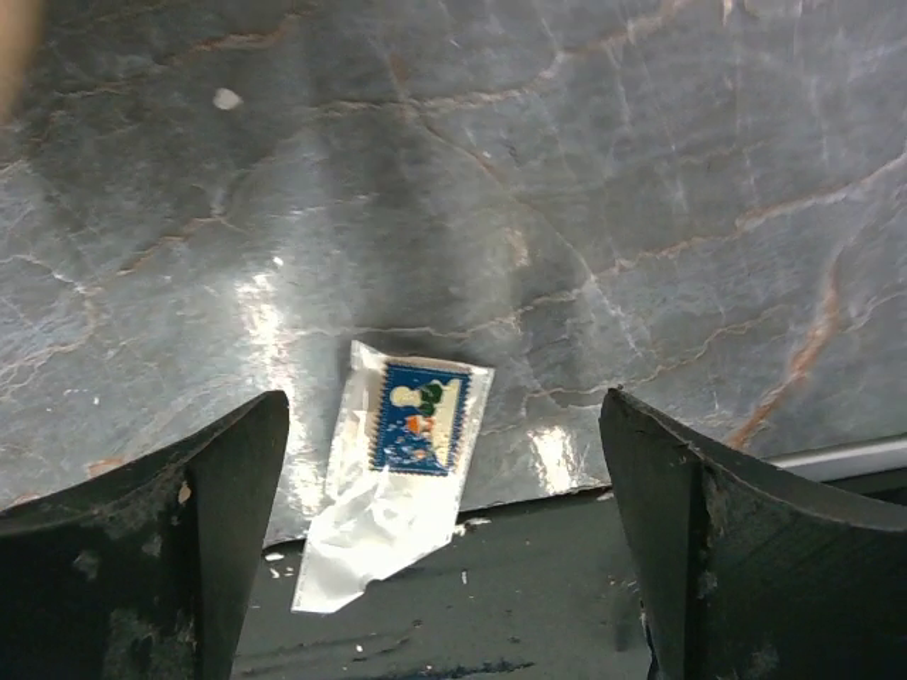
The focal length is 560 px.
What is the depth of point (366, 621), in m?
0.204
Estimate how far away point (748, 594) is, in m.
0.078
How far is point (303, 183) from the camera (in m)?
0.176
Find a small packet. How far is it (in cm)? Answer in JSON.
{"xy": [411, 410], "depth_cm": 18.4}
